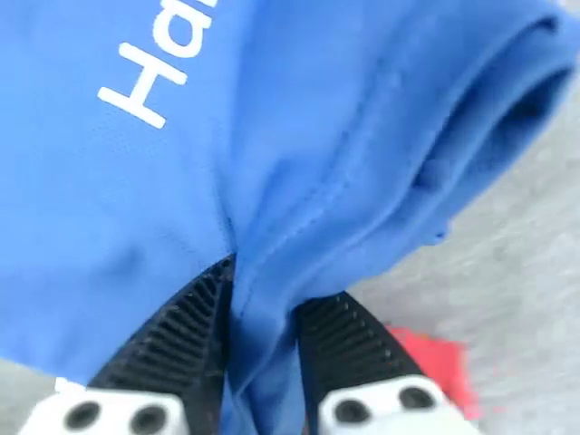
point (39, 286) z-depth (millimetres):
143
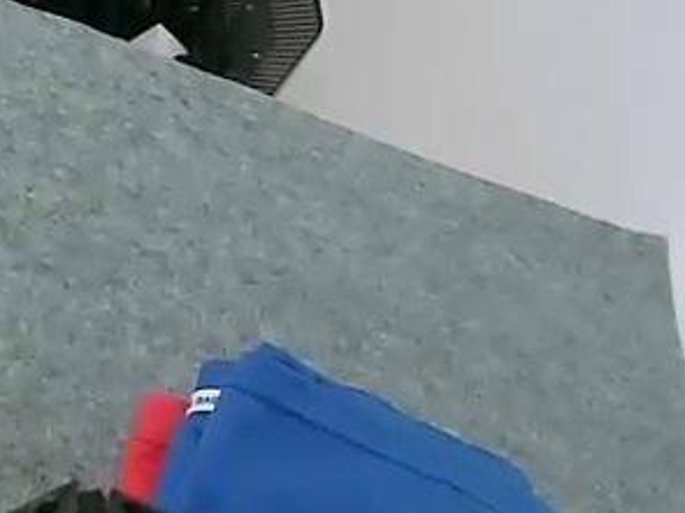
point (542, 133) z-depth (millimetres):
932
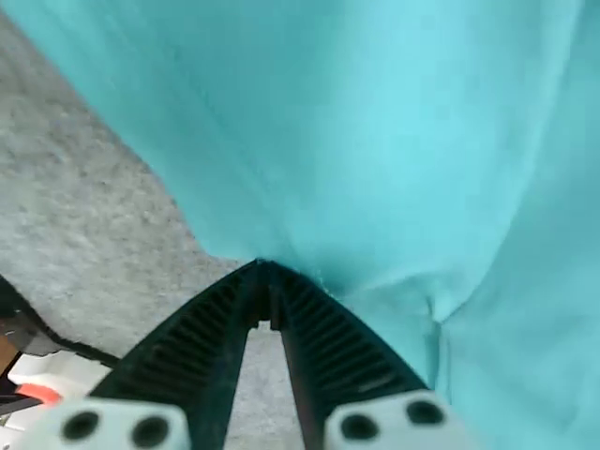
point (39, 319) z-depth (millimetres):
212
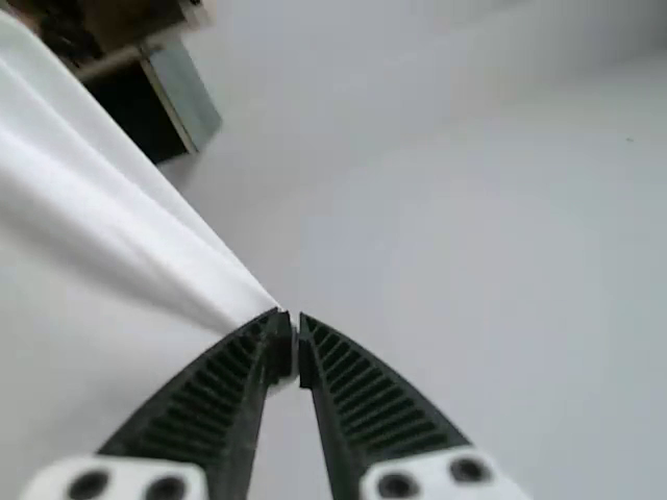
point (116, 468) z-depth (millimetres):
71
